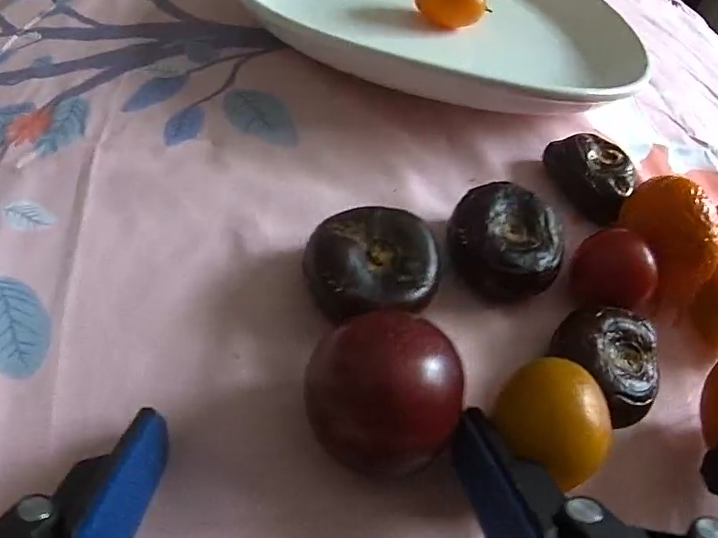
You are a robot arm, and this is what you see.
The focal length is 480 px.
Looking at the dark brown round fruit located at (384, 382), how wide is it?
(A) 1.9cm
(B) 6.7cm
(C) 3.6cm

(C) 3.6cm

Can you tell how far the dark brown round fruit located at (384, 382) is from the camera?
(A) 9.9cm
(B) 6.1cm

(A) 9.9cm

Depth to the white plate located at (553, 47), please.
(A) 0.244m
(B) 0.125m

(A) 0.244m

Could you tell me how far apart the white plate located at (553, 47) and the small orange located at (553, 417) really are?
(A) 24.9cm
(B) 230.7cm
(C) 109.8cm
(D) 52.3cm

(A) 24.9cm

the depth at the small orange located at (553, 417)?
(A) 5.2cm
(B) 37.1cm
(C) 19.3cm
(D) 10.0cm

(D) 10.0cm

